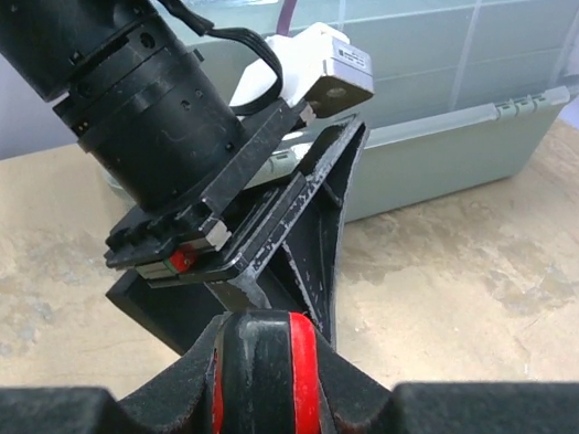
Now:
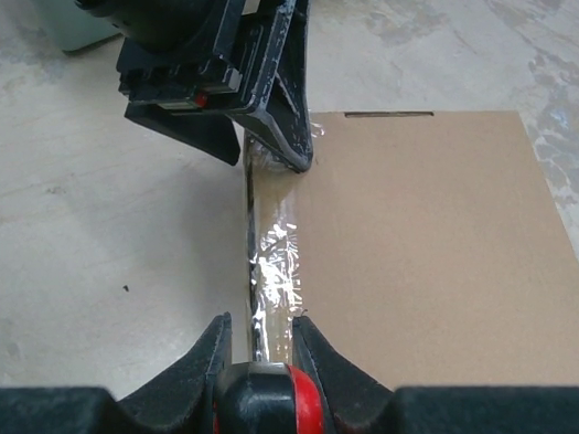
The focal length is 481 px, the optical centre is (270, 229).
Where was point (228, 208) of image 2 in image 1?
out of view
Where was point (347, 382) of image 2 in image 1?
on the gripper
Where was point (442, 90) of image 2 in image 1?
out of view
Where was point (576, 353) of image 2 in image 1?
out of view
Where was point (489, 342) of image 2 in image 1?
out of view
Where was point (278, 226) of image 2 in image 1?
out of view
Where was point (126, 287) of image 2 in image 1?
out of view
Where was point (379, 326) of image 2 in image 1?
out of view
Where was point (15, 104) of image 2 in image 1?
[90, 325]
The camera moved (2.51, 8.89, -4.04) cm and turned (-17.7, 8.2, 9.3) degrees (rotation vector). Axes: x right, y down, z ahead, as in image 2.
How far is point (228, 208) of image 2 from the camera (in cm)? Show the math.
In image 1: out of view, so can't triangulate
Depth by eye ~ 34.6 cm
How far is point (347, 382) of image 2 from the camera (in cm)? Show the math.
In image 1: it moves with the camera, so can't triangulate
Depth by eye ~ 9.1 cm
